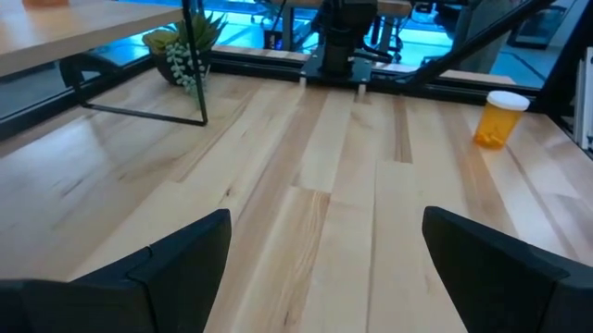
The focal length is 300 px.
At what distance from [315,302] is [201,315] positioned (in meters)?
0.15

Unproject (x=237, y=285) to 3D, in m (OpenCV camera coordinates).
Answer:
(-0.046, 0.087, 0.224)

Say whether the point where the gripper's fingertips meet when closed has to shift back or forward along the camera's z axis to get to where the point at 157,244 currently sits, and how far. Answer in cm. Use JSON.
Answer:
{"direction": "back", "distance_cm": 3.3}

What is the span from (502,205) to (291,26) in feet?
5.80

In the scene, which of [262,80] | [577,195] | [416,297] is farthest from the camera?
[262,80]

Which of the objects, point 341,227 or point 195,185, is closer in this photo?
point 341,227

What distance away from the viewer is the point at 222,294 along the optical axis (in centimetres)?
21.7

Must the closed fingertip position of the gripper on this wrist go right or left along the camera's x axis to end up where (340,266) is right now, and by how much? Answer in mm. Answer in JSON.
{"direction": "right", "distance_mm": 23}

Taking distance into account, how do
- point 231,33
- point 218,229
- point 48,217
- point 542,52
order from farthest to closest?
point 542,52 → point 231,33 → point 48,217 → point 218,229

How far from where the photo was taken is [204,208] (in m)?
0.29

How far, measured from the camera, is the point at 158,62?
498 mm

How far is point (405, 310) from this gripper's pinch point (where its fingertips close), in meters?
0.15

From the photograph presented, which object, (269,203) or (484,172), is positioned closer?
(269,203)

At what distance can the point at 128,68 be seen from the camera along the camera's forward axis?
0.53 metres

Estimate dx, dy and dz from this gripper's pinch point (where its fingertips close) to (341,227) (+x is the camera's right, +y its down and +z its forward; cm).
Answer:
(2.8, 3.4, 16.6)

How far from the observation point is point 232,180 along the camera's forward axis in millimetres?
323

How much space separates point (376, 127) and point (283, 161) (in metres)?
0.16

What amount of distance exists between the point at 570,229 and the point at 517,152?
14.0cm

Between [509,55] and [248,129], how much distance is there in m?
4.52

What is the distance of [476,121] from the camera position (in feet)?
1.51

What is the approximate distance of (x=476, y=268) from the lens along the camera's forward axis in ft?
0.26

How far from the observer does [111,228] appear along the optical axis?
26.2cm

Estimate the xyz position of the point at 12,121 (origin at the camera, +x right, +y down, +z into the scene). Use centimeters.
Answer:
(-36.2, -6.0, 37.4)

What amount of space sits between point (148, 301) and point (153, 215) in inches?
9.52

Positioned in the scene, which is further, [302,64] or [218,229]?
[302,64]

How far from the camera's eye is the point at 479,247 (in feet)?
0.25

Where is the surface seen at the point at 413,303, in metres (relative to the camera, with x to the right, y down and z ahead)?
(0.083, 0.098, 0.217)
